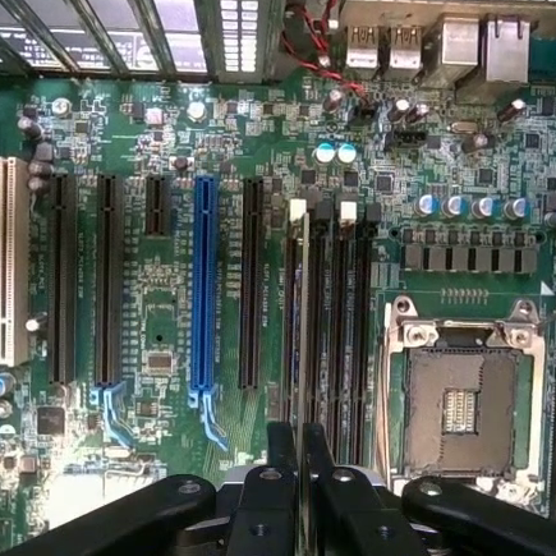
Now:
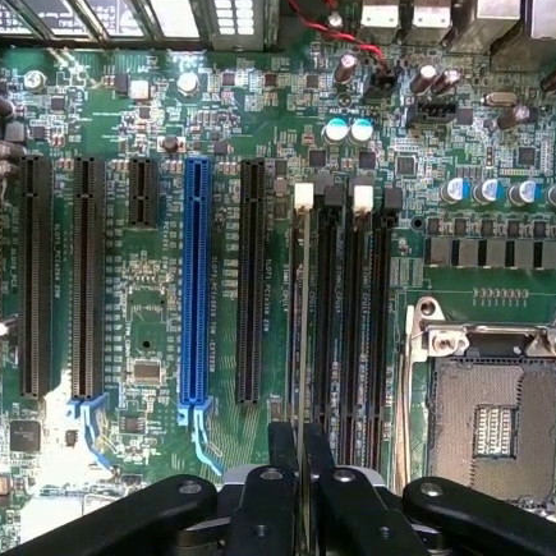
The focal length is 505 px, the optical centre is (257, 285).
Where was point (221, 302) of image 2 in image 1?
[225, 301]
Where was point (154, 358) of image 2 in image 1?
[166, 350]
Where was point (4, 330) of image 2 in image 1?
[35, 326]
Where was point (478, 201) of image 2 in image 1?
[445, 214]
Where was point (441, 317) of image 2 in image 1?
[414, 313]
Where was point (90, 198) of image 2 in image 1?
[112, 211]
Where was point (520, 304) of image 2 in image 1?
[481, 302]
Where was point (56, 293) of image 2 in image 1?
[80, 293]
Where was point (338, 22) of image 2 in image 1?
[326, 61]
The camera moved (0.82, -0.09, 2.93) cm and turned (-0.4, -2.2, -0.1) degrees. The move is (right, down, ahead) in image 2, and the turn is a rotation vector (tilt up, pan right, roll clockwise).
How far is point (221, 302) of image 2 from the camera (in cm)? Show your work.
Same point in image 1: (225, 301)
Lens distortion: small
Without the rotation = (225, 301) rotated by (0.4, 2.2, 0.1) degrees = (244, 297)
Shift in x = 244 - 221 = 23 px
Pixels from centre = 244 - 257 = -13 px
Depth = (focal length * move right - pixels from centre * move ahead) / shift = (505 * 0.82 - (-13) * 2.93) / 23 = (414.1 - (-38.09)) / 23 = 452.19 / 23 = 19.7 cm
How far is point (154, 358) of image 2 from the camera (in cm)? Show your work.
Same point in image 1: (166, 350)
Lens distortion: small
Without the rotation = (166, 350) rotated by (0.4, 2.2, 0.1) degrees = (186, 346)
Shift in x = 186 - 154 = 32 px
Pixels from centre = 186 - 257 = -71 px
Depth = (focal length * move right - pixels from centre * move ahead) / shift = (505 * 0.82 - (-71) * 2.93) / 32 = (414.1 - (-208.03)) / 32 = 622.13 / 32 = 19.4 cm
